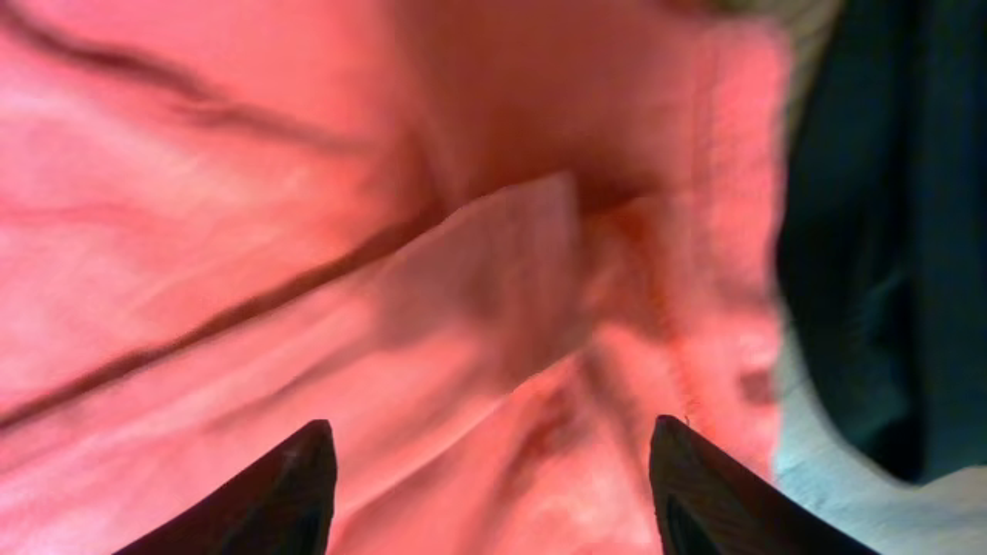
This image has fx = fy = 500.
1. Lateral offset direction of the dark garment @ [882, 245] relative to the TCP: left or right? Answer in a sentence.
In this image, the dark garment @ [882, 245] sits on the gripper's right.
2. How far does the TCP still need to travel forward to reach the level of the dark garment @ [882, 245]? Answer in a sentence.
The fingertips would come level with the dark garment @ [882, 245] after a forward move of 3.7cm.
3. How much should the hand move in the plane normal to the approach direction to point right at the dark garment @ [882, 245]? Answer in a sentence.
To line the gripper up with the dark garment @ [882, 245] in its own frame, it should move 9.2cm to the right and 2.9cm up.
